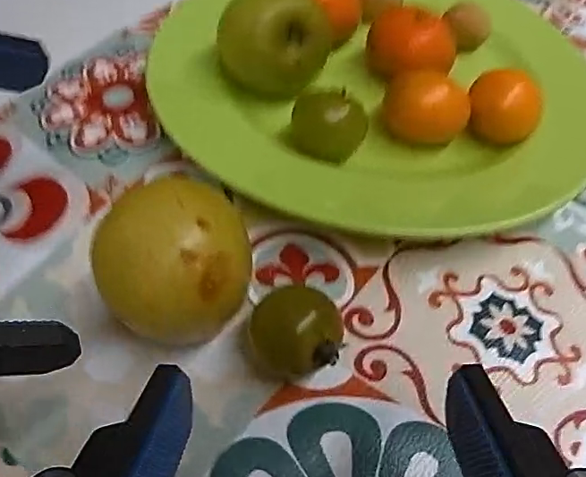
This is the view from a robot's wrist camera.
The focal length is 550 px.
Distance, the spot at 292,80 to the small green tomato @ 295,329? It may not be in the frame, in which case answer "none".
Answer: Roughly 4.5 inches.
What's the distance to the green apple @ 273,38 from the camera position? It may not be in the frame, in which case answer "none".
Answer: Roughly 8.3 inches.
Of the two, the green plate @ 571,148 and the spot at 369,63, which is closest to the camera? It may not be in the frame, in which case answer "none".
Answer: The green plate @ 571,148.
